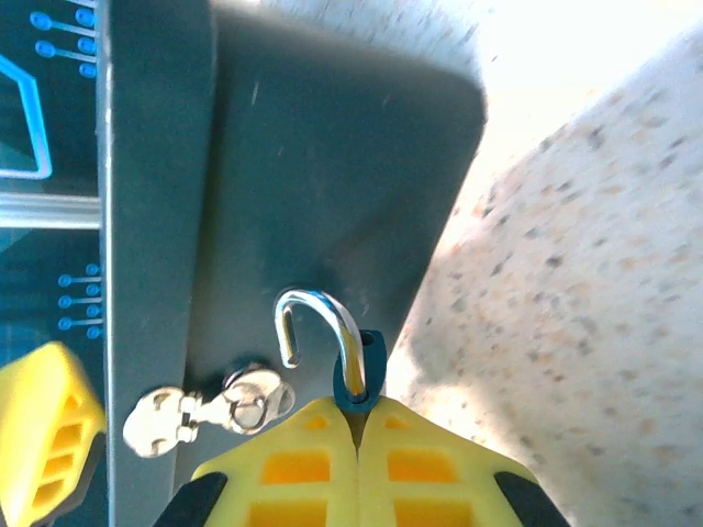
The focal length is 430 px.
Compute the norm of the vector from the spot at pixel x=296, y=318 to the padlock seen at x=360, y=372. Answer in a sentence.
Taking depth into account, the spot at pixel x=296, y=318 and the padlock seen at x=360, y=372 are 2.1 cm apart.
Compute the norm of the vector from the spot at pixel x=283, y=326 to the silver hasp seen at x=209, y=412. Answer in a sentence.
Taking depth into account, the spot at pixel x=283, y=326 and the silver hasp seen at x=209, y=412 are 2.9 cm apart.
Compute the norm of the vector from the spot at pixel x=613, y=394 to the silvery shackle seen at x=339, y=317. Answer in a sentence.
Taking depth into account, the spot at pixel x=613, y=394 and the silvery shackle seen at x=339, y=317 are 5.0 cm apart.
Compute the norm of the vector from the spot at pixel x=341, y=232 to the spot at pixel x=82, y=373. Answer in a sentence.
Taking depth into account, the spot at pixel x=341, y=232 and the spot at pixel x=82, y=373 are 12.2 cm apart.
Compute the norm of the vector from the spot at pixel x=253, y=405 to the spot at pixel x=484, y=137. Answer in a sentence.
Taking depth into account, the spot at pixel x=253, y=405 and the spot at pixel x=484, y=137 are 8.3 cm apart.
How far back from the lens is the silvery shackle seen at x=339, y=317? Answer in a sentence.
In this image, the depth of the silvery shackle seen at x=339, y=317 is roughly 8.6 cm.
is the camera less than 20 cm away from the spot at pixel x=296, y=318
Yep
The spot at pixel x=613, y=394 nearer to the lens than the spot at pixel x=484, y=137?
Yep
